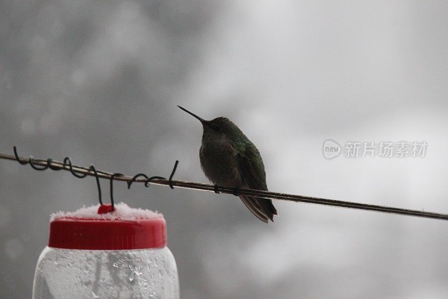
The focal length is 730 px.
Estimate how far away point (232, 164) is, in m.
0.49
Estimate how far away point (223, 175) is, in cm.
49.8
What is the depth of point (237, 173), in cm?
49.4
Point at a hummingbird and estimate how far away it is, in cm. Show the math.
Pixel: (233, 162)
Edge pixels: (178, 105), (273, 221)
Apparent size = √((273 - 178)² + (221 - 105)²) = 150 px
Physical size ≈ 10.2 cm
Distance from the camera = focal length × physical size / apparent size = 730 × 10.2 / 150 = 49.6 cm
